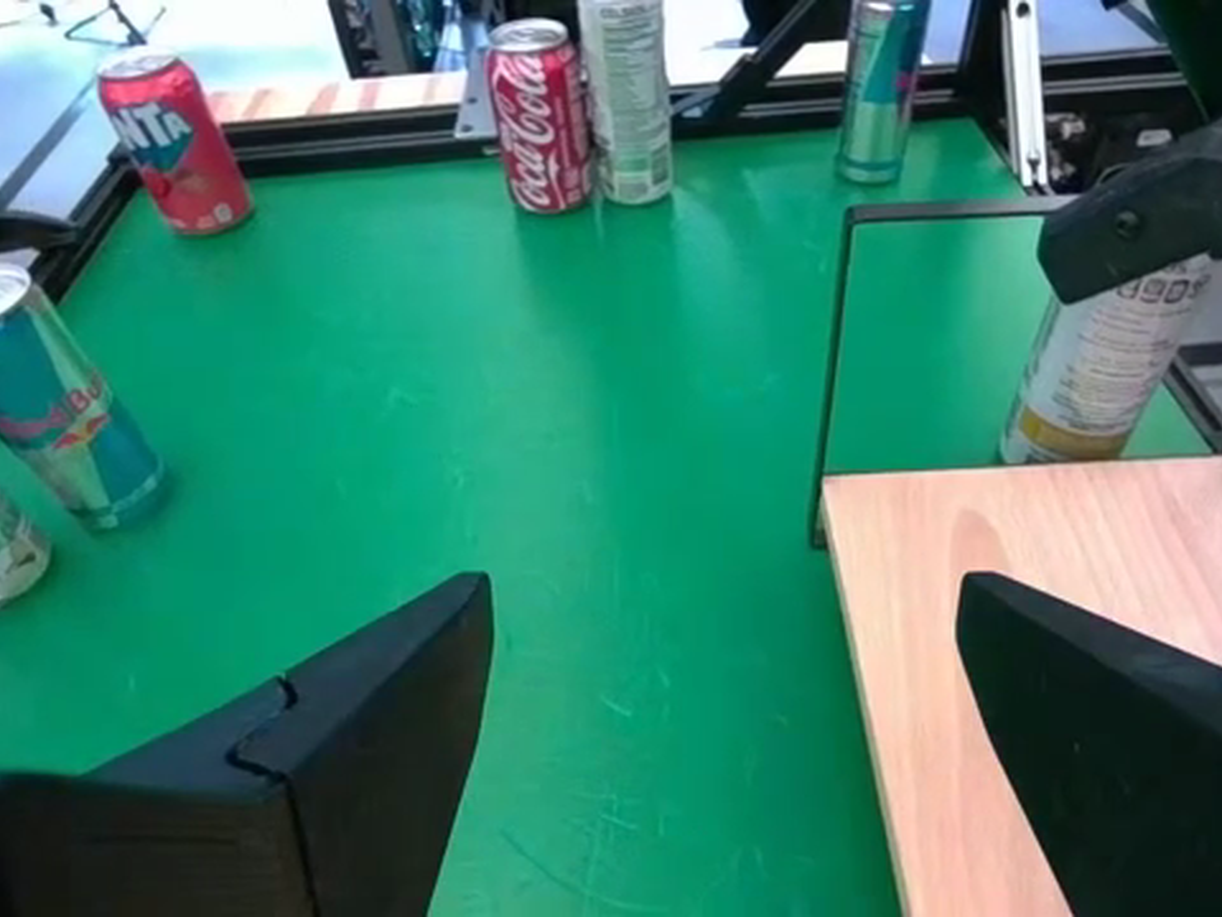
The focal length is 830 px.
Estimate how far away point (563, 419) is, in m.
0.478
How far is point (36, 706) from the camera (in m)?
0.367
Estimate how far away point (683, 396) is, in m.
0.487
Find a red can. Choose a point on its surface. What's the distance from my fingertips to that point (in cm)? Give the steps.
Where the fingertips would meet: pixel (725, 612), depth ≈ 11.0 cm
Red can: pixel (151, 98), depth ≈ 56.5 cm
Ahead = object depth - fingertip depth = 56.5 - 11.0 = 45.5 cm
Right of the fingertips ≈ -35.5 cm
Down from the fingertips ≈ -27.5 cm
Total distance = √(ahead² + right² + down²) = √(45.5² + (-35.5)² + (-27.5)²) = 63.9 cm
